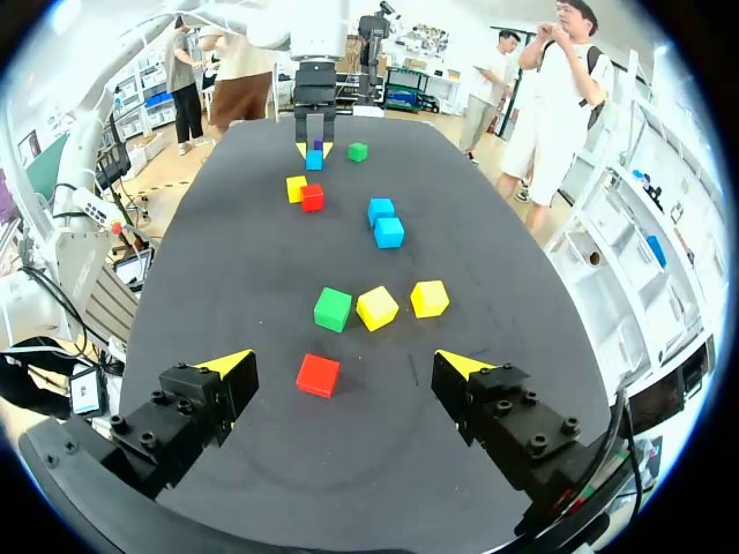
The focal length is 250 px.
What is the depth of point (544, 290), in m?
0.309
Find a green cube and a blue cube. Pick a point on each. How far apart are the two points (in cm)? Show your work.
Green cube: at (331, 308), depth: about 23.1 cm
Blue cube: at (388, 227), depth: about 31.2 cm
Gap in the image plane: about 11.2 cm
Depth gap = 31.2 - 23.1 = 8.1 cm
Straight-line distance = sqrt(gap in the image plane^2 + depth gap^2) = sqrt(11.2^2 + 8.1^2) = 13.8 cm
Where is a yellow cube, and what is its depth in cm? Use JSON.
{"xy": [375, 305], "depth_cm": 23.8}
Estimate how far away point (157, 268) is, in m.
0.272
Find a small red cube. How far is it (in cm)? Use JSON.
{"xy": [319, 372], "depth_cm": 19.2}
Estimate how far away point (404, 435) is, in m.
0.186
